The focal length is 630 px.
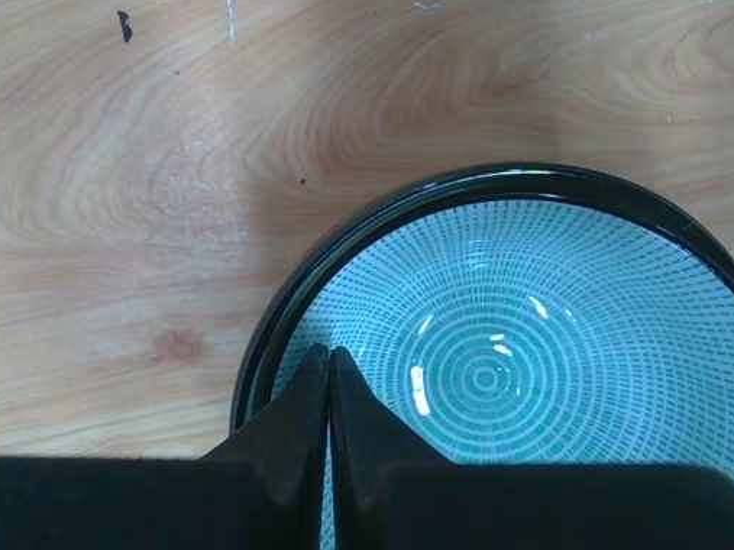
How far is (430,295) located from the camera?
0.531 feet

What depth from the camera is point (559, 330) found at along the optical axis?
0.168 m

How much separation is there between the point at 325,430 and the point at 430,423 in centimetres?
7.6

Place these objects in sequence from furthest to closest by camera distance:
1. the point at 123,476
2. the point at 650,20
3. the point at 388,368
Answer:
the point at 650,20 > the point at 388,368 > the point at 123,476

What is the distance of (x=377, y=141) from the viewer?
0.186 m

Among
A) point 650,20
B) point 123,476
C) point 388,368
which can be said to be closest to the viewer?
point 123,476

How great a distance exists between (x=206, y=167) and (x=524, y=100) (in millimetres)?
96

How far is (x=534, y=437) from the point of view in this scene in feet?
0.562

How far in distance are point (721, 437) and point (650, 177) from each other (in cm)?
8.6

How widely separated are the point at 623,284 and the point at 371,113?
0.276 feet

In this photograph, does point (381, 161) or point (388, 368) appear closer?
point (388, 368)

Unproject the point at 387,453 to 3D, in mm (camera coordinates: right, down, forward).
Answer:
(3, 24, 84)

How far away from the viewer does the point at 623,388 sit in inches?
6.44

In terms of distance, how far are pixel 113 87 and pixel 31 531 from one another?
167mm

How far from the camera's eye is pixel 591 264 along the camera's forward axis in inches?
5.92

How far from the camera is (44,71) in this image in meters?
0.171

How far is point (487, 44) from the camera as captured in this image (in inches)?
7.21

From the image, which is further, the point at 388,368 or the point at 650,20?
the point at 650,20

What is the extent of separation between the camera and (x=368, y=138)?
18.6 centimetres

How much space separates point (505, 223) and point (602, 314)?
3.9 centimetres

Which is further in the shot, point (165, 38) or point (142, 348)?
point (142, 348)

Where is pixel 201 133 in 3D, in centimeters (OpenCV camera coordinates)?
(-4.8, -4.1, 18.0)

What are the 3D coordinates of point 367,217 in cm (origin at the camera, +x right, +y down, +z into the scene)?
(0.0, -1.2, 12.8)
